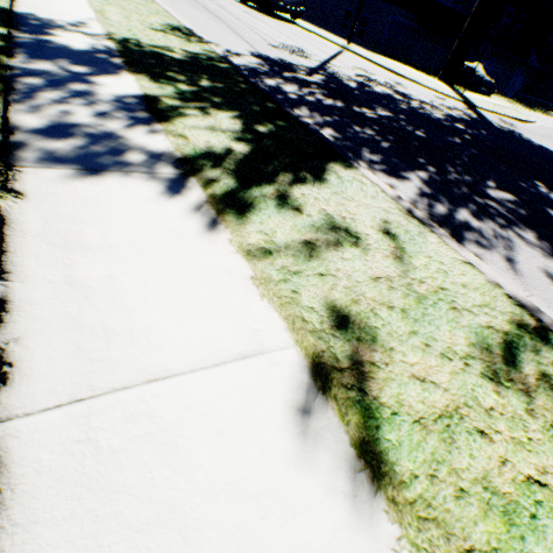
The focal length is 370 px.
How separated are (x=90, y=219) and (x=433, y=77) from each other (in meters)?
21.5

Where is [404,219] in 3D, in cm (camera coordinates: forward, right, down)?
(334, 119, -53)

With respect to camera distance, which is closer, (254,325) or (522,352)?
(254,325)

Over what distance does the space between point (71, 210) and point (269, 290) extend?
1.24 metres

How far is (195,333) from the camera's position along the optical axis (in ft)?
5.76

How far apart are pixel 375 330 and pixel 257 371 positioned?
0.76 metres

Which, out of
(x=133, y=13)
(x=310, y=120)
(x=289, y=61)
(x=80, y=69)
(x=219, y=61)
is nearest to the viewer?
(x=80, y=69)

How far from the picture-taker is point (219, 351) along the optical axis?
5.61 ft

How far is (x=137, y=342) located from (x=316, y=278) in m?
1.09

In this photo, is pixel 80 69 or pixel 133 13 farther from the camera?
pixel 133 13

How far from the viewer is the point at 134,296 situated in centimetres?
184

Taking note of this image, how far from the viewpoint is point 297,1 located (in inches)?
767

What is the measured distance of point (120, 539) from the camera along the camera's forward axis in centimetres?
112

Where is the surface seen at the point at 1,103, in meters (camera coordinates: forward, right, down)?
(3.07, -2.16, -1.38)

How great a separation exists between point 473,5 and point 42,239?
31207 mm

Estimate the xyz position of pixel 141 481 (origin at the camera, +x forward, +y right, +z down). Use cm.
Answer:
(124, -43, 65)

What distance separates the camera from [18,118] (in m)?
2.95

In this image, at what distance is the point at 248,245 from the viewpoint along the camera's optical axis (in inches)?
94.4

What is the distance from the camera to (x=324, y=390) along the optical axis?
168 centimetres

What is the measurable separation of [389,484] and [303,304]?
3.17 feet

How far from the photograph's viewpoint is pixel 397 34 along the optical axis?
935 inches

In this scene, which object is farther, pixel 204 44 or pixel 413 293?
pixel 204 44

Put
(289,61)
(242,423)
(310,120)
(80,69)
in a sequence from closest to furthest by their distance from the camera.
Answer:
(242,423), (80,69), (310,120), (289,61)
